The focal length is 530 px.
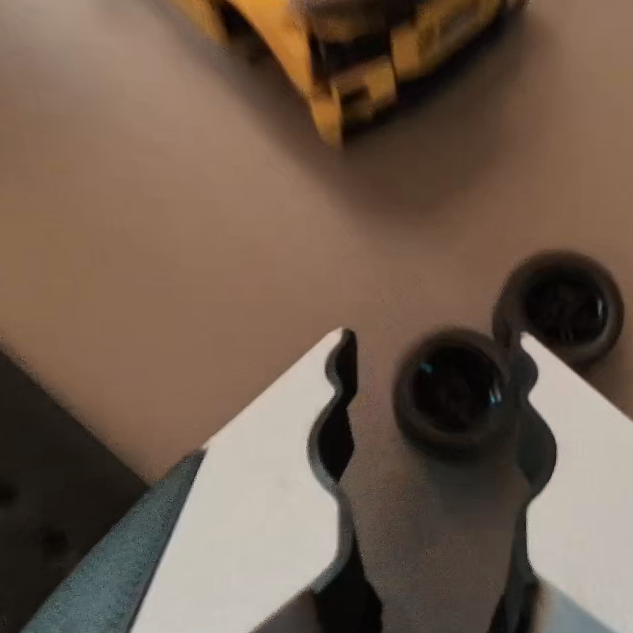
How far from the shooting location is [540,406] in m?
0.094

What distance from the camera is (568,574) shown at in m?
0.060

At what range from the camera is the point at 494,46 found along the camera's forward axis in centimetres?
23.4

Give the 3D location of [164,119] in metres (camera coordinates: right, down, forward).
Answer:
(-0.055, -0.076, 0.247)

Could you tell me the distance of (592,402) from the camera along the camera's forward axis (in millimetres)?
93

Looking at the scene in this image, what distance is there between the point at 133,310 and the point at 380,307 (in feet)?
0.301

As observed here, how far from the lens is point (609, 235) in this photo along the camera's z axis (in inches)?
7.77

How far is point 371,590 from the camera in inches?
6.59

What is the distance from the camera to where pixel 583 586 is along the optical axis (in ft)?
0.191

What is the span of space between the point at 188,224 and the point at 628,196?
17.7 cm

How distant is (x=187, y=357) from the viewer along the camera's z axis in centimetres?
21.0

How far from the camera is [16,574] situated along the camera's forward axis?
16.9cm

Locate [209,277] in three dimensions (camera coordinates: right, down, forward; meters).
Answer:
(-0.037, -0.013, 0.219)

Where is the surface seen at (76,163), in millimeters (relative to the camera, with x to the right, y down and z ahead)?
(-88, -56, 245)
